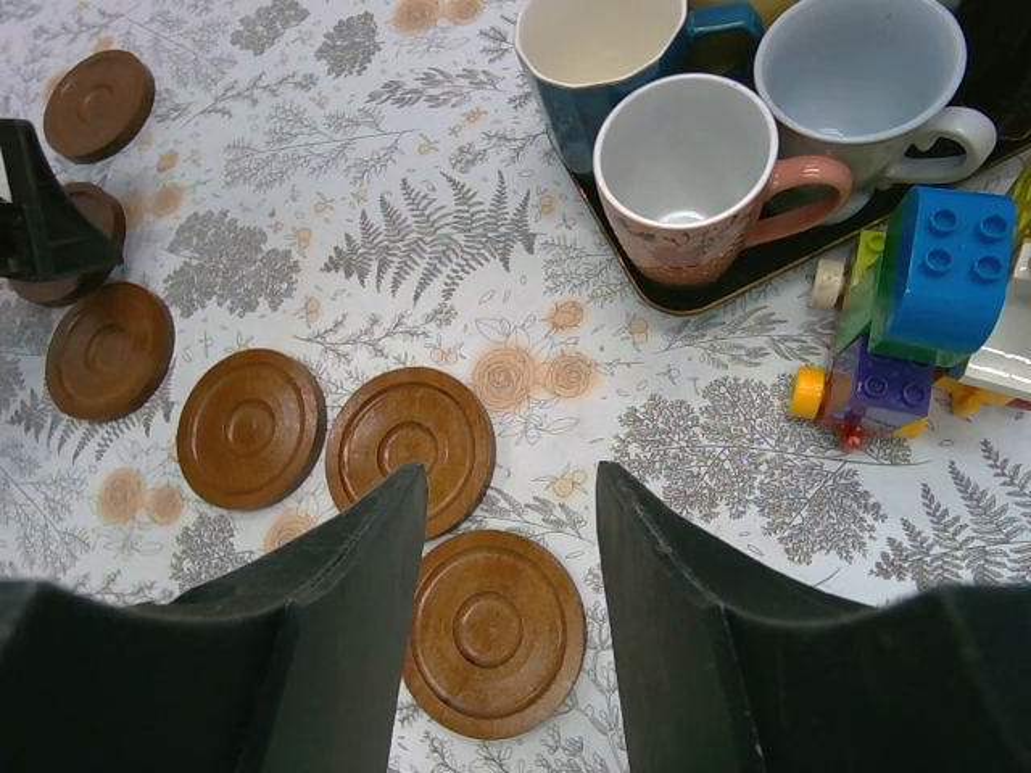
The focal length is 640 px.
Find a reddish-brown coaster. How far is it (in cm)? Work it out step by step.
Location: (500, 627)
Edge pixels: (482, 737), (513, 535)
Size in pixels = √((513 - 482)² + (737 - 535)²) = 204 px
Real size ≈ 10.7 cm
Depth = focal length · real size / size in pixels = 640 · 10.7 / 204 = 33.6 cm
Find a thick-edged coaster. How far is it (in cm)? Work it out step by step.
Location: (108, 355)
Edge pixels: (88, 417), (133, 283)
Size in pixels = √((133 - 88)² + (417 - 283)²) = 141 px
Real size ≈ 10.6 cm
Depth = focal length · real size / size in pixels = 640 · 10.6 / 141 = 48.1 cm
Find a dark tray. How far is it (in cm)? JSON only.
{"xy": [767, 261], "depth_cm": 34.5}
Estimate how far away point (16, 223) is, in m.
0.402
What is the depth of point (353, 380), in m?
0.421
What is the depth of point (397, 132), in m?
0.466
